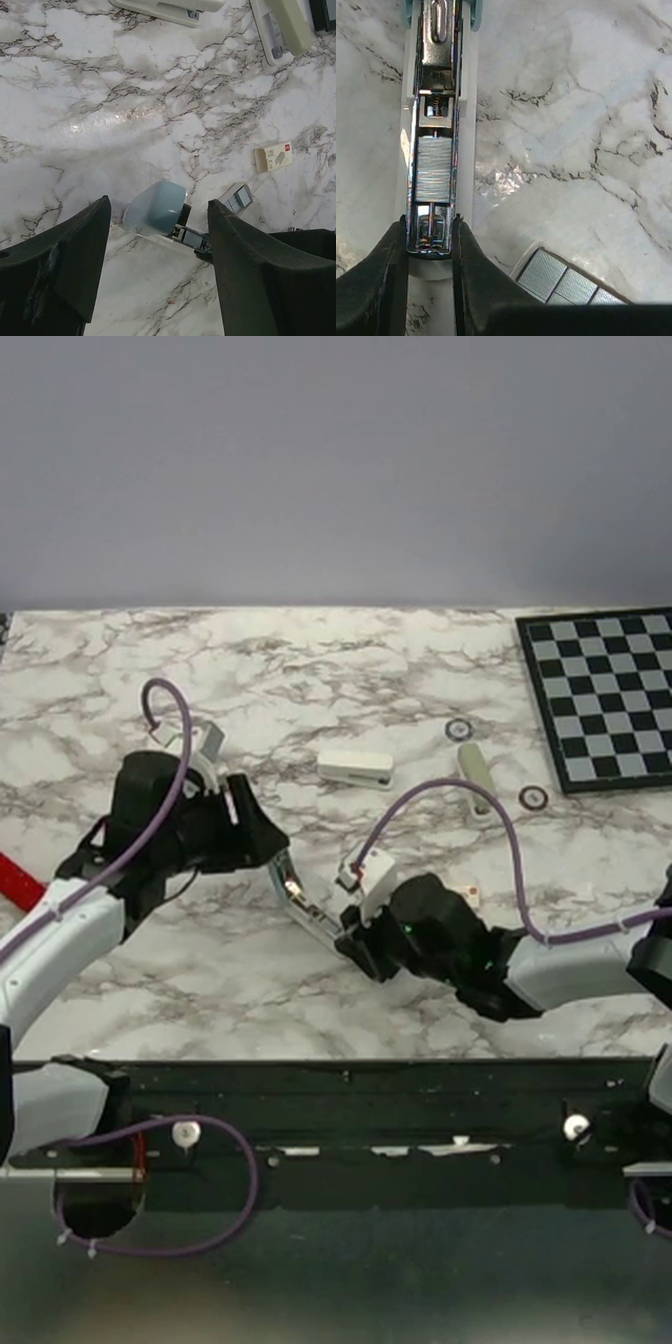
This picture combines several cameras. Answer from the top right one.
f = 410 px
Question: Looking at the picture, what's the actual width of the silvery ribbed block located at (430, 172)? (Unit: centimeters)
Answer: 1.2 centimeters

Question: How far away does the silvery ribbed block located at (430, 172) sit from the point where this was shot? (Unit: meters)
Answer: 0.141 meters

